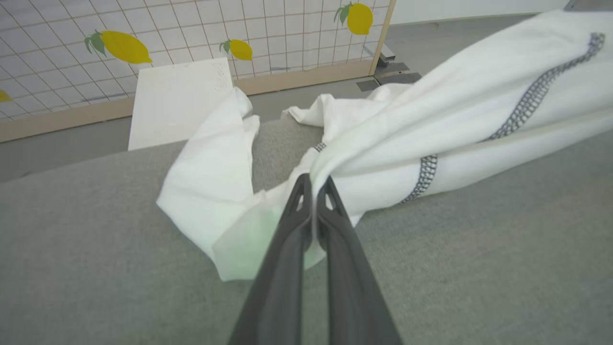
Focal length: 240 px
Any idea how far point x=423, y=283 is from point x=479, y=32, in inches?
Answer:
roughly 52.4 inches
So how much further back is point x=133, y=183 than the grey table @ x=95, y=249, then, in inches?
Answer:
roughly 1.3 inches
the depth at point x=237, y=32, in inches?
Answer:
roughly 22.7 inches
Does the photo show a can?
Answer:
no
